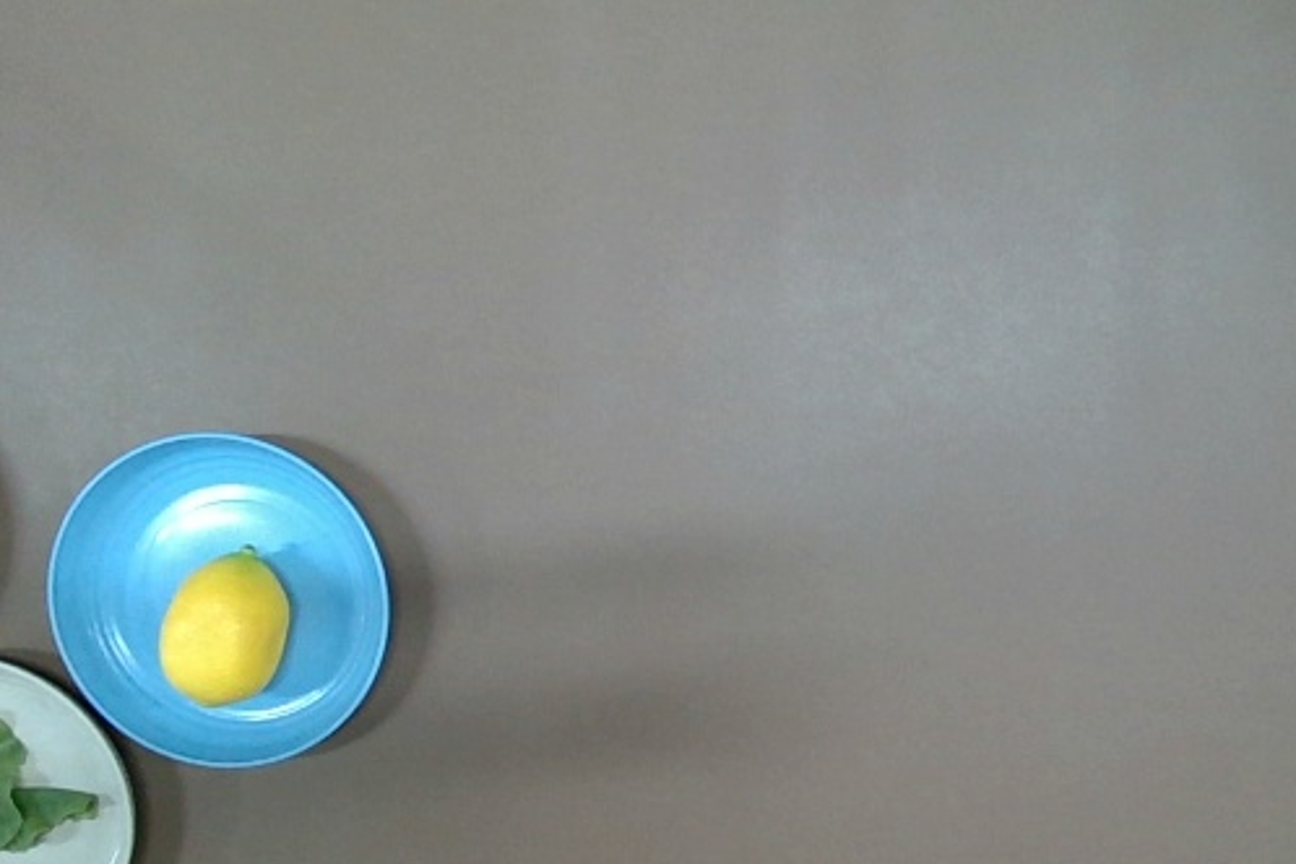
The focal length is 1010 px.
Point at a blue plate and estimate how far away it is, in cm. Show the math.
Position in the image: (183, 500)
Opposite edges: (50, 601), (389, 601)
Span in the image = 389 - 50 = 339 px
True span ≈ 19.6 cm
Distance from the camera = focal length · true span / span in the image = 1010 · 19.6 / 339 = 58.4 cm
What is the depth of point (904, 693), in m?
0.61
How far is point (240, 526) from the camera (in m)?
0.59
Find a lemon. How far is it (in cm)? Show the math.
Position in the image: (225, 631)
Opposite edges: (194, 572), (254, 693)
Span in the image = √((254 - 194)² + (693 - 572)²) = 135 px
True span ≈ 7.5 cm
Distance from the camera = focal length · true span / span in the image = 1010 · 7.5 / 135 = 56.1 cm
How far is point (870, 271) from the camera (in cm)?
58.3
